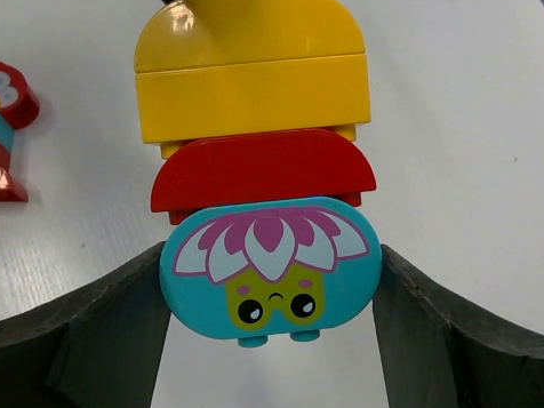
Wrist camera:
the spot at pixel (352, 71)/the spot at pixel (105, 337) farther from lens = the spot at pixel (352, 71)
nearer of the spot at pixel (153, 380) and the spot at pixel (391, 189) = the spot at pixel (153, 380)
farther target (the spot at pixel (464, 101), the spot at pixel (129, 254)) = the spot at pixel (464, 101)
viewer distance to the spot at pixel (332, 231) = 0.12 m
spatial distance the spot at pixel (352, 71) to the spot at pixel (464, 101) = 0.35 m
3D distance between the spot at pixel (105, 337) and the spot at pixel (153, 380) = 0.04 m
